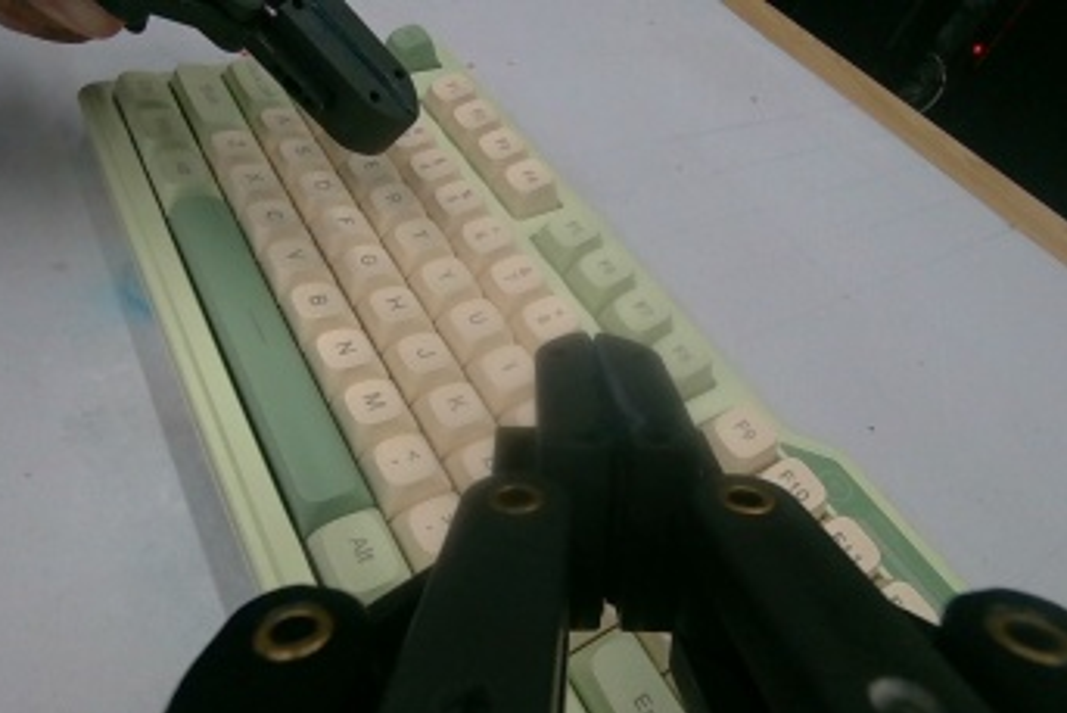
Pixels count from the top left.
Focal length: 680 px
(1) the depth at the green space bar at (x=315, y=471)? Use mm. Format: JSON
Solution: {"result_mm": 159}
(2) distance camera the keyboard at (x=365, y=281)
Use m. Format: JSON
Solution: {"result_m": 0.197}
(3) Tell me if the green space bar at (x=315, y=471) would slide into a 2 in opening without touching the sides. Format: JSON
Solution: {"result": true}
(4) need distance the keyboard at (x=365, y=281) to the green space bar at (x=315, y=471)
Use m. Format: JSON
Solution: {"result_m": 0.063}
